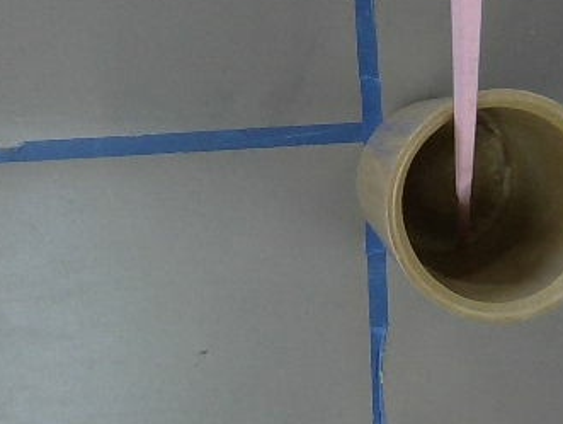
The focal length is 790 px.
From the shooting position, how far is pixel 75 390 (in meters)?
0.416

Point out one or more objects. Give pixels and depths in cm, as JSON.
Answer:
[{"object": "cylinder", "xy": [494, 203], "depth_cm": 38.5}]

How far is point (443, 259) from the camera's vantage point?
0.378 meters

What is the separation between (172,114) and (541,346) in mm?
225

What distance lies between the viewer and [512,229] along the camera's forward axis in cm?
36.3

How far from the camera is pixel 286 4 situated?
0.391 m

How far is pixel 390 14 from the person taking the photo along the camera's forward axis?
39.1 cm

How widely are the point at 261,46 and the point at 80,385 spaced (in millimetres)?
198

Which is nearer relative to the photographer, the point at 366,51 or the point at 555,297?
the point at 555,297

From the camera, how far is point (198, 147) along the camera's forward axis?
400mm

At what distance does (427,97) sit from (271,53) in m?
0.080

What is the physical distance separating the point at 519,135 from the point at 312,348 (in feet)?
0.502

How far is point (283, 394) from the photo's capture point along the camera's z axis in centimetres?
41.4

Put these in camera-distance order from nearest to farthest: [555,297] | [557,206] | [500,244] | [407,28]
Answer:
[555,297], [557,206], [500,244], [407,28]

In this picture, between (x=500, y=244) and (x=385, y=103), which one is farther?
(x=385, y=103)

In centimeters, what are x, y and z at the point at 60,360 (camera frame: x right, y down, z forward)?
(-11.5, 7.7, 41.4)

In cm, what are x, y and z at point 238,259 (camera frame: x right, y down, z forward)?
(-2.2, 2.4, 40.6)

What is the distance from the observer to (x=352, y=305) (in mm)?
408
